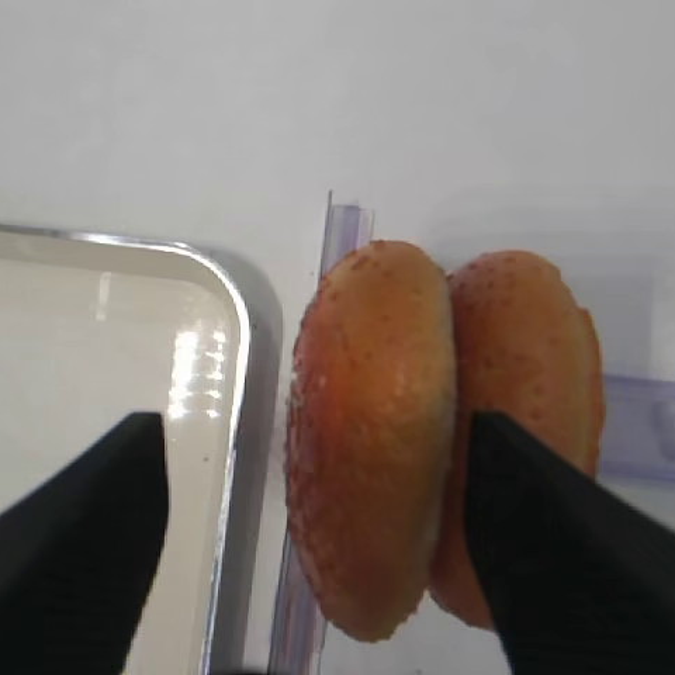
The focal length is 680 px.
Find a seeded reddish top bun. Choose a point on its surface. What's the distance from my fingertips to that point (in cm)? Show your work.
Where the fingertips would meet: at (315, 456), depth ≈ 12.2 cm
Seeded reddish top bun: at (371, 414), depth ≈ 13.0 cm
Ahead = object depth - fingertip depth = 13.0 - 12.2 = 0.8 cm
Right of the fingertips ≈ 1.1 cm
Down from the fingertips ≈ -0.6 cm
Straight-line distance = sqrt(ahead^2 + right^2 + down^2) = sqrt(0.8^2 + 1.1^2 + (-0.6)^2) = 1.5 cm
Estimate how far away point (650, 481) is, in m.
0.229
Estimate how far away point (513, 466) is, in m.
0.098
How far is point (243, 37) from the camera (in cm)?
24.6
